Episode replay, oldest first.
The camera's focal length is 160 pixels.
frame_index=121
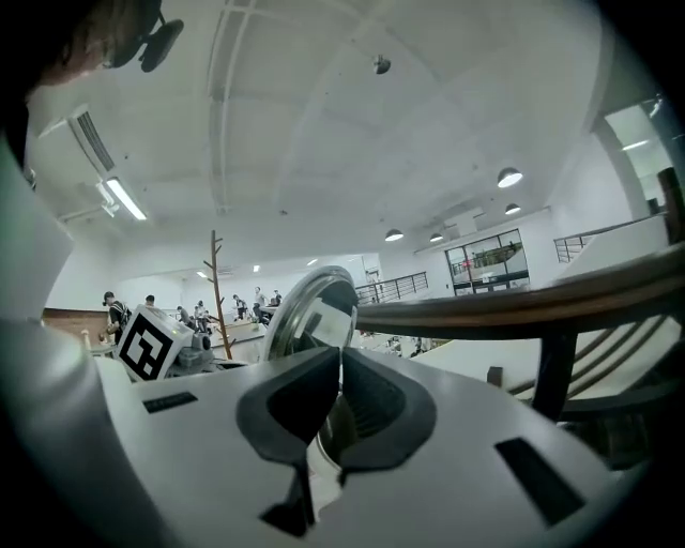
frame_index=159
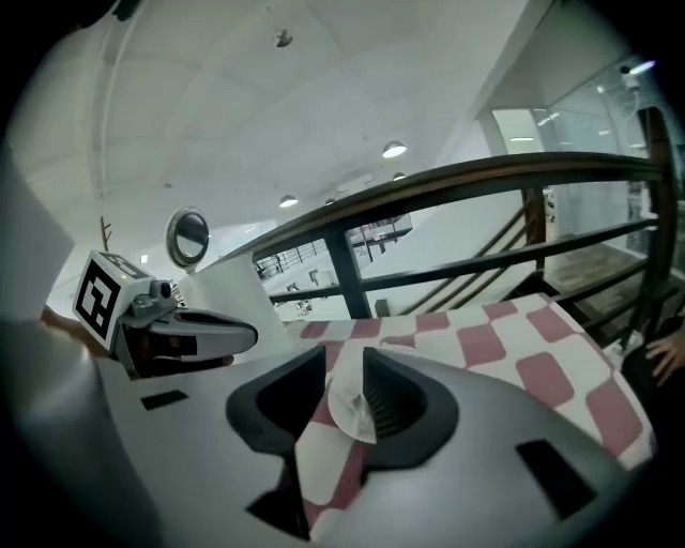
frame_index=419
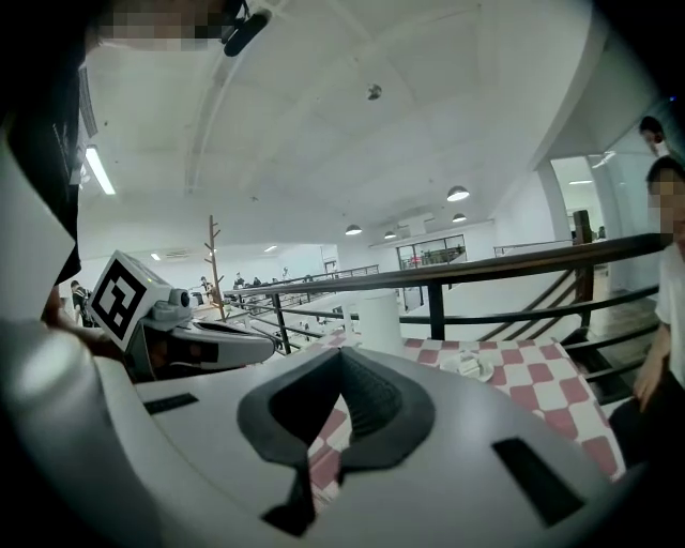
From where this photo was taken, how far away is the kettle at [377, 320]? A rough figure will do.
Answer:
0.5 m.
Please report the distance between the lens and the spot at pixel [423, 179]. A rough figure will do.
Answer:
3.8 m.
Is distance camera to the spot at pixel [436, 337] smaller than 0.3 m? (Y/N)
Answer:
N.
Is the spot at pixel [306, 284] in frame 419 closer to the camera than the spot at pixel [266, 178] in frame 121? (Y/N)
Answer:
Y.
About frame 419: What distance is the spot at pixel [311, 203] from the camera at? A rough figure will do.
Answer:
4.7 m.
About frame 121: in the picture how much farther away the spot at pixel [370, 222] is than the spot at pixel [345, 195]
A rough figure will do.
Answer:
1.1 m.
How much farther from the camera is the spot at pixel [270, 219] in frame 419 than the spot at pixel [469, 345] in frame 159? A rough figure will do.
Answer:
4.1 m.
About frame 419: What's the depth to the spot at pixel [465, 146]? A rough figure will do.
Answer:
2.5 m.
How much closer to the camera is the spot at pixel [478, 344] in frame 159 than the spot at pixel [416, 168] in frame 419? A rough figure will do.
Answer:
3.3 m.
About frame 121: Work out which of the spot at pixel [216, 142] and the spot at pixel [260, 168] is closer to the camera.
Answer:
The spot at pixel [216, 142].
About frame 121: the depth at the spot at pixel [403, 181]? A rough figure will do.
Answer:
3.6 m.
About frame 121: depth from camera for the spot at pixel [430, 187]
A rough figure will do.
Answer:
3.7 m.
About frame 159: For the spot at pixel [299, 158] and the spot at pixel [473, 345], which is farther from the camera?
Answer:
The spot at pixel [299, 158].
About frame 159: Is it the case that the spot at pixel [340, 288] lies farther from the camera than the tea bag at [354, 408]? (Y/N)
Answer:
Y.
